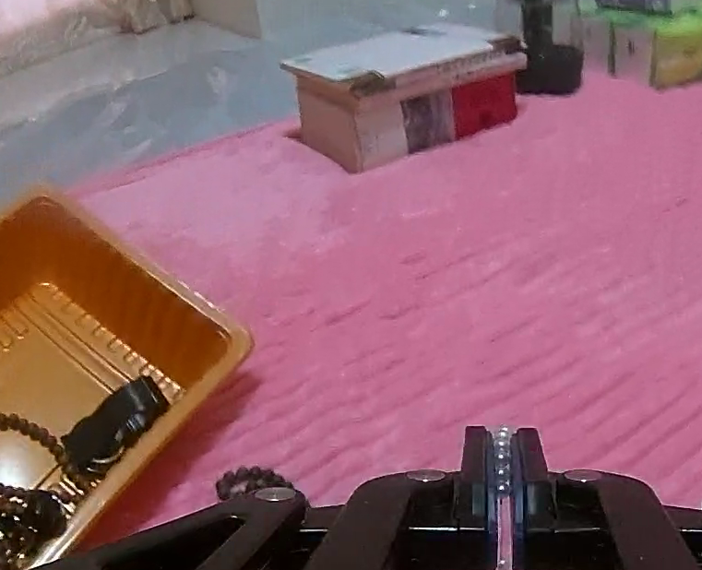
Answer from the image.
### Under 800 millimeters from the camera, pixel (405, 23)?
no

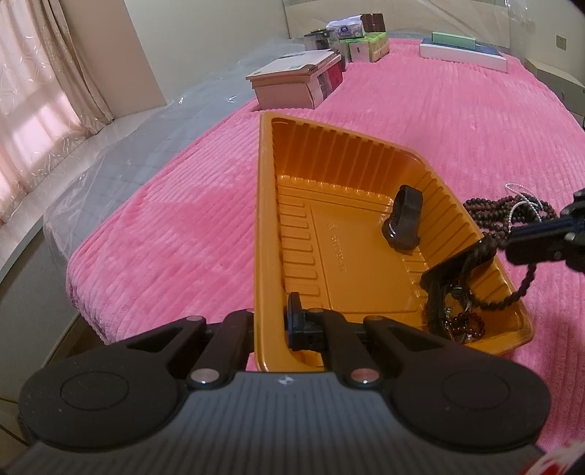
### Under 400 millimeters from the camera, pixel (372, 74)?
no

